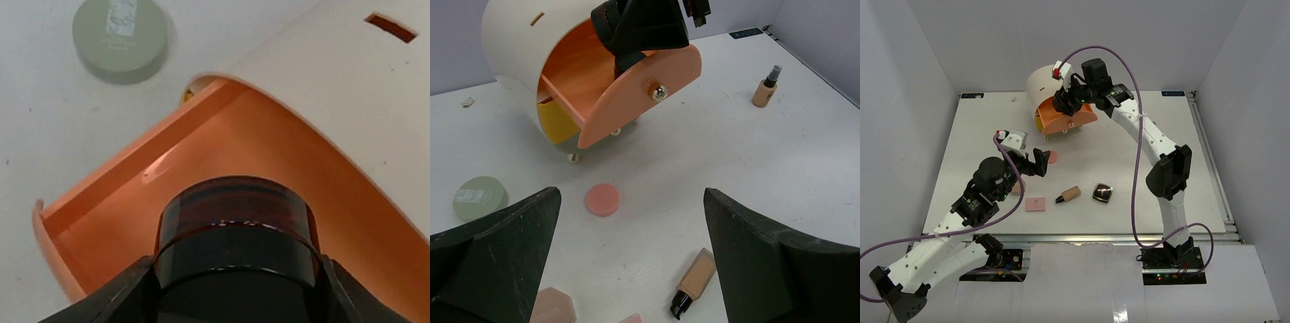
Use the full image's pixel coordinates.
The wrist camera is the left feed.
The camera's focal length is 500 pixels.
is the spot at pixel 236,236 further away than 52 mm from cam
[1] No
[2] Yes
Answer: 2
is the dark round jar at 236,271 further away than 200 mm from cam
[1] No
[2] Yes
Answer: 1
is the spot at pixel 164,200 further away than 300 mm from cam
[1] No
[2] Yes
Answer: 1
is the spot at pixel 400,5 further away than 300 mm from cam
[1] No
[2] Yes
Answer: 1
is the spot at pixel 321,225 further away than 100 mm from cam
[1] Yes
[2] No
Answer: 1
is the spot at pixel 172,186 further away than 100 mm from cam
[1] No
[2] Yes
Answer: 2
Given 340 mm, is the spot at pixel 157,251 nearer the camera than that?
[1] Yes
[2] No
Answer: 1
